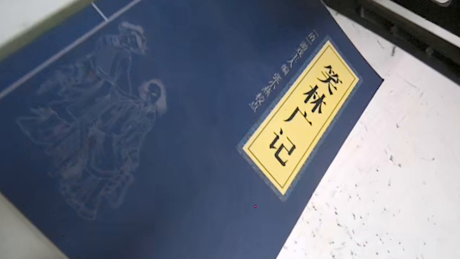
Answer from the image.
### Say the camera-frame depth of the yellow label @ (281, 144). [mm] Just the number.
190

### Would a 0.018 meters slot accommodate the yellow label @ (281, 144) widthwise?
no

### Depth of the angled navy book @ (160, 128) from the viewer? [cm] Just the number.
15.5

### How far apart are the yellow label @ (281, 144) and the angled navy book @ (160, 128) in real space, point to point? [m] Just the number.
0.064

